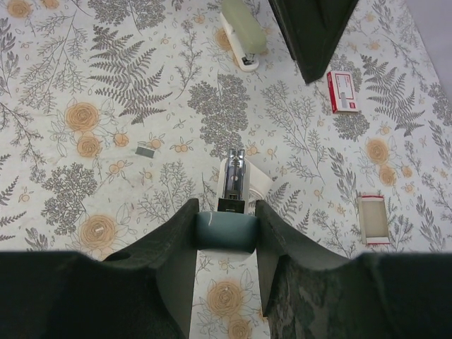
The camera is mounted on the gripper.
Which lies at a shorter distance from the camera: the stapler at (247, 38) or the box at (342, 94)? the stapler
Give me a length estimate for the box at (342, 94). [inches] 2.6 inches
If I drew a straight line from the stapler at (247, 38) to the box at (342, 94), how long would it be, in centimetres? 17.2 centimetres
